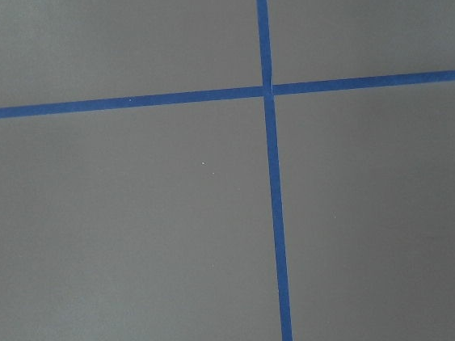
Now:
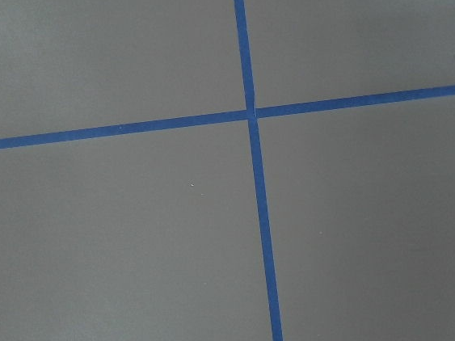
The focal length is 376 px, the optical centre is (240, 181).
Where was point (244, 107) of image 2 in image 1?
[260, 83]
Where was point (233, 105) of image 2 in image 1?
[248, 80]
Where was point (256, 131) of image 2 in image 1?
[272, 109]
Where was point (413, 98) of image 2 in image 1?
[437, 80]
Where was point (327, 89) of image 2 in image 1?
[348, 67]
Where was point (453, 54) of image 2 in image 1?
out of view
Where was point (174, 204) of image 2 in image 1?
[183, 182]
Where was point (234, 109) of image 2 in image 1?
[250, 85]
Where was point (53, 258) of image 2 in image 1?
[56, 234]
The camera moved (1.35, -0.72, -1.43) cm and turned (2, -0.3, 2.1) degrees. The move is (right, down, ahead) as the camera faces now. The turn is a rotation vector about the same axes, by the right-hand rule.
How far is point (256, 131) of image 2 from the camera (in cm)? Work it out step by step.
Match in image 1: (272, 109)
Lens distortion: small
With the camera's turn undone = (272, 109) rotated by (-2, 0.3, -2.1) degrees = (271, 121)
Disparity in x = 271 − 256 = 15 px
Pixels from centre = 271 − 240 = 31 px
Depth = (focal length × move right − pixels from centre × move ahead) / disparity = (376 × 1.35 − 31 × (-1.43)) / 15 = (507.6 − (-44.33)) / 15 = 551.93 / 15 = 36.8 cm
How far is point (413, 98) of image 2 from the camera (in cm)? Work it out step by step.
Match in image 1: (437, 80)
Lens distortion: small
With the camera's turn undone = (437, 80) rotated by (-2, 0.3, -2.1) degrees = (434, 87)
Disparity in x = 434 − 413 = 21 px
Pixels from centre = 434 − 240 = 194 px
Depth = (focal length × move right − pixels from centre × move ahead) / disparity = (376 × 1.35 − 194 × (-1.43)) / 21 = (507.6 − (-277.42)) / 21 = 785.02 / 21 = 37.4 cm
